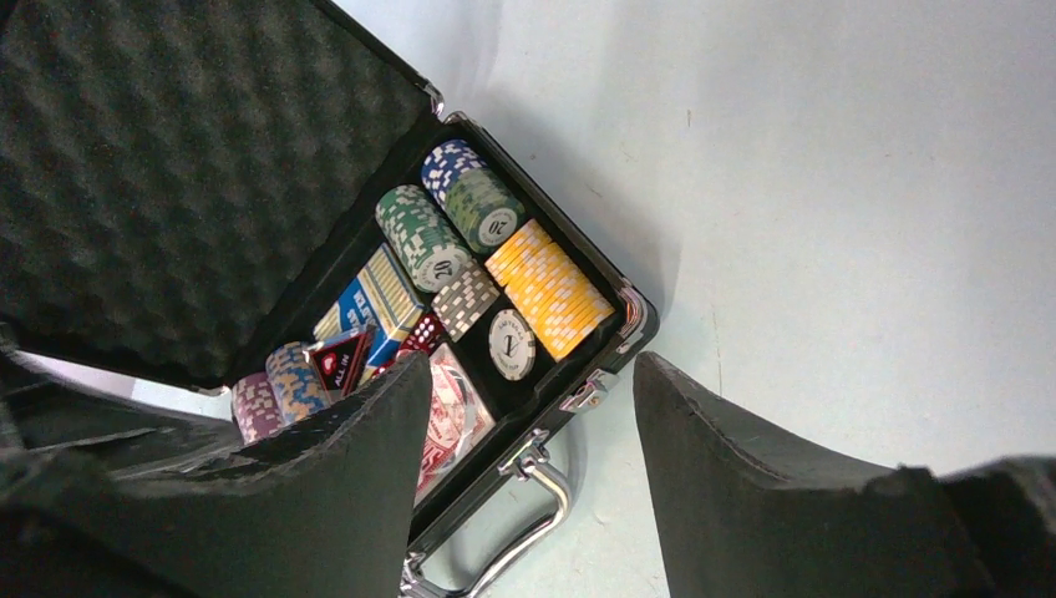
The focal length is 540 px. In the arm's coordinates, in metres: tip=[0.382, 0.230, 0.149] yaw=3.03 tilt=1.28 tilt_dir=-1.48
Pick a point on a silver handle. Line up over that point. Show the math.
Silver handle: at (529, 466)
Going straight down, the gripper lands at: (698, 413)
Offset right in the image ≈ -0.077 m
Offset up in the image ≈ -0.024 m
Image right, in the arm's axes = (cos(yaw), sin(yaw)) = (cos(3.03), sin(3.03)) = (-0.994, 0.111)
Image up, in the arm's axes = (-sin(yaw), cos(yaw)) = (-0.111, -0.994)
Move = offset right × image right + offset up × image up = -0.077 × (-0.994, 0.111) + (-0.024) × (-0.111, -0.994) = (0.079, 0.015) m
Target = tip + move = (0.382, 0.230) + (0.079, 0.015) = (0.461, 0.245) m
Length of the move = √(0.079² + 0.015²) = 0.080 m
Lined up before the move (within 0.02 m)? 0.080 ≥ 0.02, so no
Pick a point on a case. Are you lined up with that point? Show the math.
Case: at (218, 125)
Going straight down, the gripper lands at: (698, 413)
Offset right in the image ≈ -0.224 m
Offset up in the image ≈ 0.173 m
Image right, in the arm's axes = (cos(yaw), sin(yaw)) = (cos(3.03), sin(3.03)) = (-0.994, 0.111)
Image up, in the arm's axes = (-sin(yaw), cos(yaw)) = (-0.111, -0.994)
Move = offset right × image right + offset up × image up = -0.224 × (-0.994, 0.111) + 0.173 × (-0.111, -0.994) = (0.203, -0.197) m
Target = tip + move = (0.382, 0.230) + (0.203, -0.197) = (0.585, 0.033) m
Length of the move = √(0.203² + (-0.197)²) = 0.283 m
Lined up (within 0.02 m)? 0.283 ≥ 0.02, so no
